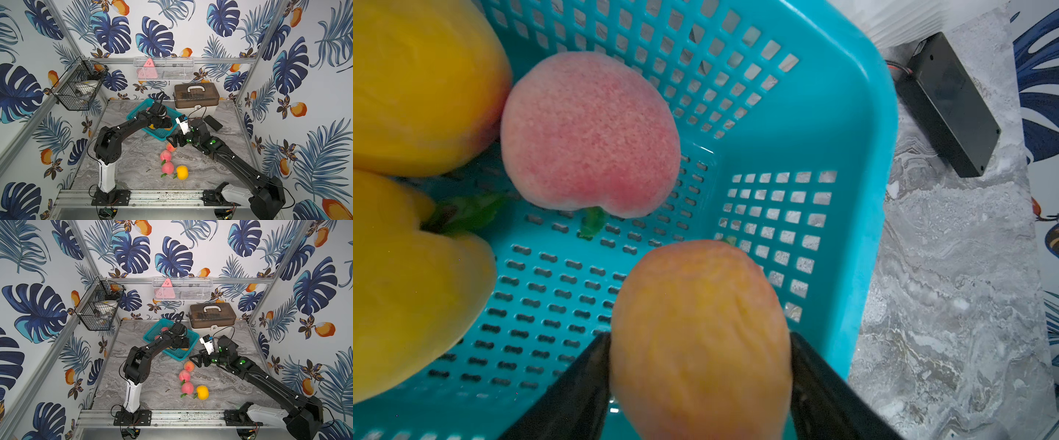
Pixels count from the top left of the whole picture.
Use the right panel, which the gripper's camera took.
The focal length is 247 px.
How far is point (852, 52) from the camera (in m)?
0.10
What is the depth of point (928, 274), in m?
0.28
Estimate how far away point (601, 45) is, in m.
0.13
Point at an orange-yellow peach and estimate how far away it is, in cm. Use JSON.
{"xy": [699, 343], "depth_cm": 7.1}
